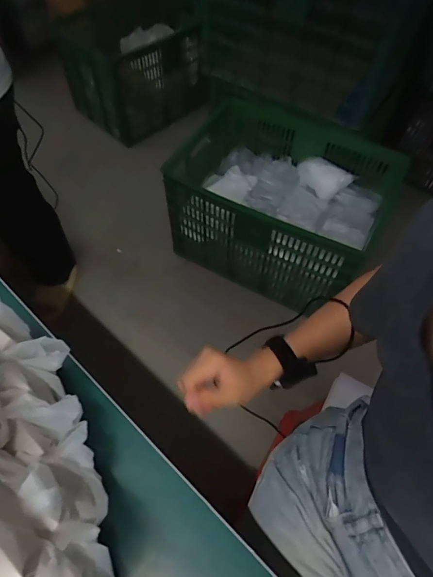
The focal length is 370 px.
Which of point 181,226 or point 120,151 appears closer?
point 181,226

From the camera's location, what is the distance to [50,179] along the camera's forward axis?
1.613 m

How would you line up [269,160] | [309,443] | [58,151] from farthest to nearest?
[58,151]
[269,160]
[309,443]

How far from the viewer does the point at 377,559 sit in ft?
1.292

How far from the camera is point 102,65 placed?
1.523 metres

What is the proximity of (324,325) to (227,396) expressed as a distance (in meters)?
0.150

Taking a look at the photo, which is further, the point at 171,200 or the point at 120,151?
the point at 120,151

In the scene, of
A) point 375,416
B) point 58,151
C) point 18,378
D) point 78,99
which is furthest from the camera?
point 78,99

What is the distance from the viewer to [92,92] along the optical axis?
1.674m

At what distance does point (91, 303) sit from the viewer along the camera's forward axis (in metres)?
1.284

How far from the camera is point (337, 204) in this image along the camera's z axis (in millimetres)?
1206

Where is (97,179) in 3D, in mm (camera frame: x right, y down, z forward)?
(-528, -487, 1644)

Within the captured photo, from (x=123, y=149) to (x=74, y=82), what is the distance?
0.427 m

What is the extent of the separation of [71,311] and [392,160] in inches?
46.84

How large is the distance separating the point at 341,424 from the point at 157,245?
1446 millimetres

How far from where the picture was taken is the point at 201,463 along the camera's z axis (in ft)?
3.328

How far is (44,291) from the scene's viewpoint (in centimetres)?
125.4

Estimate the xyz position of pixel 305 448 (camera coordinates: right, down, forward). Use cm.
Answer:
(12.4, 22.4, 51.8)

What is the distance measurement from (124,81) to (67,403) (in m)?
1.590

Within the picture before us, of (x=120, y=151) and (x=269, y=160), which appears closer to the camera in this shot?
(x=269, y=160)

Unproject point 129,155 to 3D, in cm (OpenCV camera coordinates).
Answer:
(-38.4, -58.7, 163.0)

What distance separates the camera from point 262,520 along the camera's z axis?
1.566 feet

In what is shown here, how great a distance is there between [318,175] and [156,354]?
2.630ft
